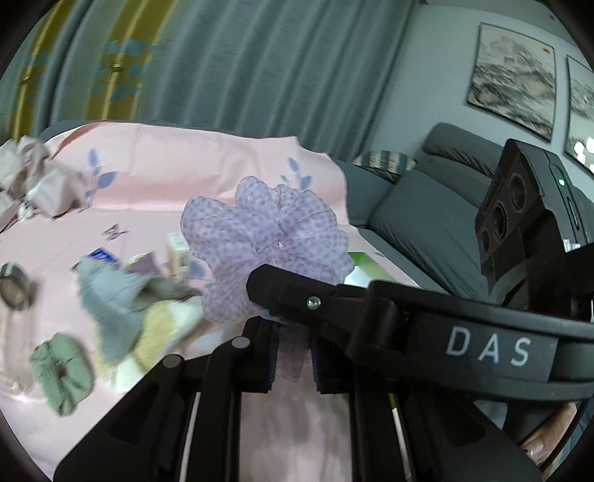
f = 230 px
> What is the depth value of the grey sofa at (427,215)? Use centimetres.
about 76.4 cm
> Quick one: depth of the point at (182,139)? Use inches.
about 19.5 in
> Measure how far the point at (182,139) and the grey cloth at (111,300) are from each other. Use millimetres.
about 476 mm
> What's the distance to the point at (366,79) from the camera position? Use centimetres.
about 111.9 cm
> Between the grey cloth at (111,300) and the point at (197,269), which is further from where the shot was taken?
the point at (197,269)
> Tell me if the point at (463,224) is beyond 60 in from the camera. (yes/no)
no
